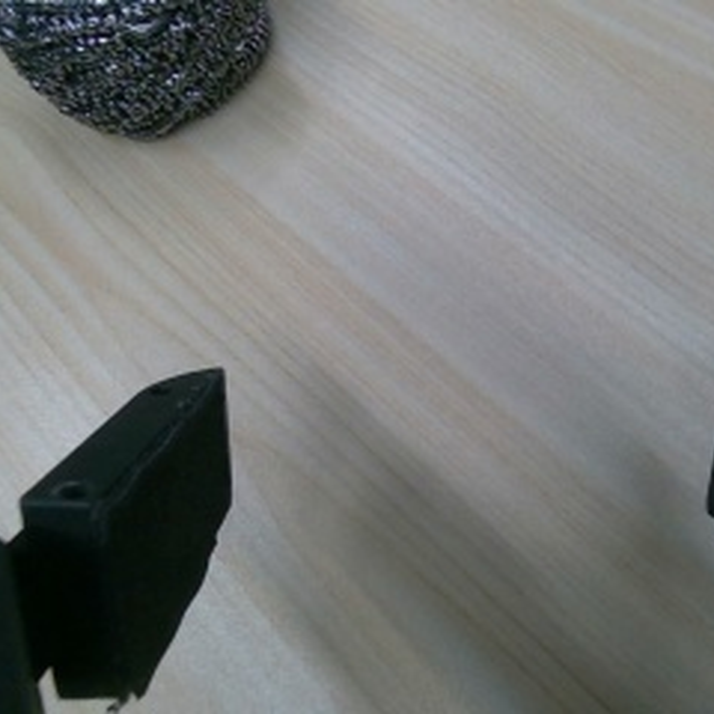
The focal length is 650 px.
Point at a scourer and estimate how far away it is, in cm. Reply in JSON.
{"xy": [126, 55], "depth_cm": 12.8}
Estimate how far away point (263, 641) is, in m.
0.119
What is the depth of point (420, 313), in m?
0.133
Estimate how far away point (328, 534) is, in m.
0.123
